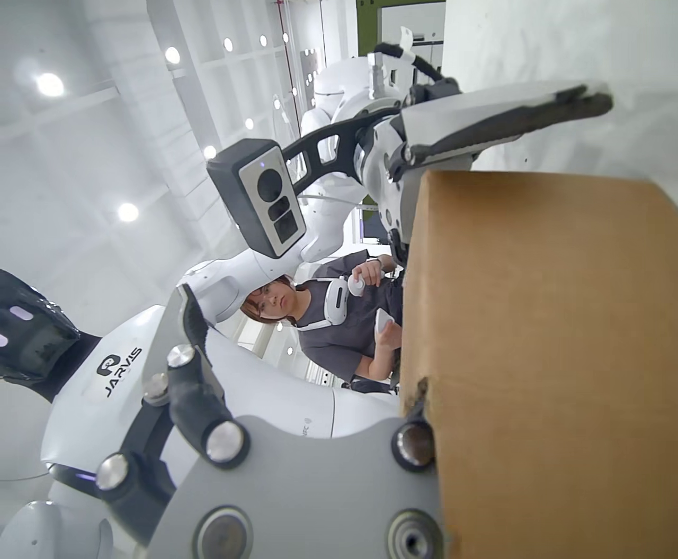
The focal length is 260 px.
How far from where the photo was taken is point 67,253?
303.4 cm

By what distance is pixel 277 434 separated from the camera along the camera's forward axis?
0.202 ft

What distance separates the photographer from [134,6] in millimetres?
3385

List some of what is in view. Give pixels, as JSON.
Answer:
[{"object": "carton", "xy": [539, 345]}]

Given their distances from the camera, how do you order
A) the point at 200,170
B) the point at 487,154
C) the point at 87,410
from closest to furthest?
1. the point at 487,154
2. the point at 87,410
3. the point at 200,170

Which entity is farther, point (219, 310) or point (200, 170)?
point (200, 170)

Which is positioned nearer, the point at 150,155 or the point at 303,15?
the point at 150,155

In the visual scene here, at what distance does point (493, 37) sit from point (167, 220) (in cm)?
521.3

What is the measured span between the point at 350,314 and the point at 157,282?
4.579 metres

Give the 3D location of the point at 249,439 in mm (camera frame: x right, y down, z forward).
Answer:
(-19, 42, 60)

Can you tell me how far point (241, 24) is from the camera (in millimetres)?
4991

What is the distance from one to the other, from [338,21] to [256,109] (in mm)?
2579

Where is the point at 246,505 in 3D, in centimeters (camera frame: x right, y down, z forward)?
(-1.7, 4.9, 4.9)

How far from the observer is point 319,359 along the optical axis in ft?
2.924

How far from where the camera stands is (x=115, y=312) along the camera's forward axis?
11.820 ft

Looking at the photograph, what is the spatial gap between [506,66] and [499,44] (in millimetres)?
28

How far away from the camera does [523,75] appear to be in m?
0.149

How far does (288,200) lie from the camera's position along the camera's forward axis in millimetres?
154
